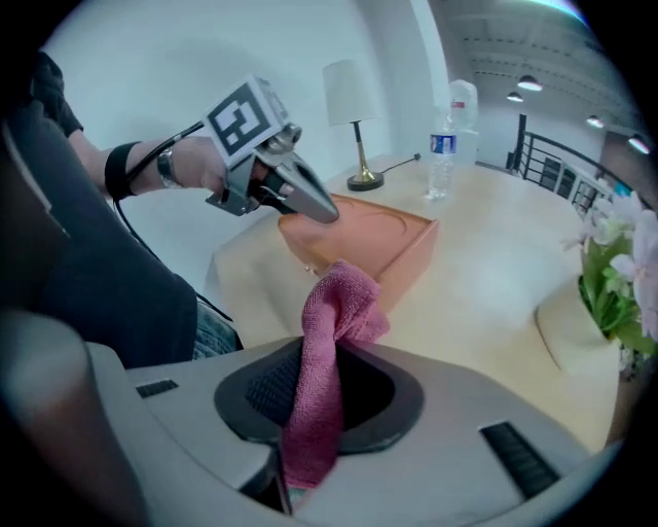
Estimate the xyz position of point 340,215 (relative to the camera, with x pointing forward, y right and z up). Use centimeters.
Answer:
(25.7, 2.5, 7.9)

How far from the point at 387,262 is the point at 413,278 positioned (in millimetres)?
73

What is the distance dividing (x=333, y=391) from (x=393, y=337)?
133 mm

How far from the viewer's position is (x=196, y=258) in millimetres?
437

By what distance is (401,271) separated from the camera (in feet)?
0.535

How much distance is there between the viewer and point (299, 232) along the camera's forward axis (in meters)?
0.257

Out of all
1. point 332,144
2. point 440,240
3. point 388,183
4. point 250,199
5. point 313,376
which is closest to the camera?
point 313,376

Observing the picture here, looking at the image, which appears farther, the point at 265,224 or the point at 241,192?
the point at 265,224

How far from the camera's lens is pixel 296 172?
0.167m

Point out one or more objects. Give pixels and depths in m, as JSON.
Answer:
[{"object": "pink cloth", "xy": [331, 340], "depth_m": 0.093}]

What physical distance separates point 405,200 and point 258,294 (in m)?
0.427

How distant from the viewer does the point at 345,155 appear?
656mm

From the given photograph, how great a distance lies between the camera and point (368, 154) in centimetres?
74.0

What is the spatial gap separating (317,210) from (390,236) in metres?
0.099

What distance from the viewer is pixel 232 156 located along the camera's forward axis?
0.117 meters

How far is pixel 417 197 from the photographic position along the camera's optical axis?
0.375 metres

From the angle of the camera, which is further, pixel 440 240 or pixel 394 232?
pixel 440 240

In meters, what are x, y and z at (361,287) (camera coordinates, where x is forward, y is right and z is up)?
(0.100, 0.023, -0.017)
